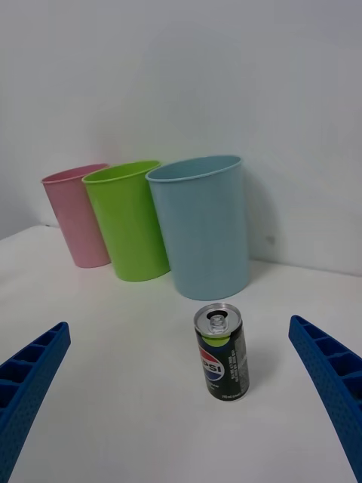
The light blue bin at (201, 215) is approximately 14 centimetres in width.
Tip to tip, the light blue bin at (201, 215) measures about 26 centimetres.
From the image, the width of the can is estimated at 5 centimetres.
In camera coordinates, the can has a depth of 30 centimetres.
From where the picture was taken, the pink bin at (69, 200) is about 65 centimetres away.
The object referred to as the can is roughly 11 centimetres long.
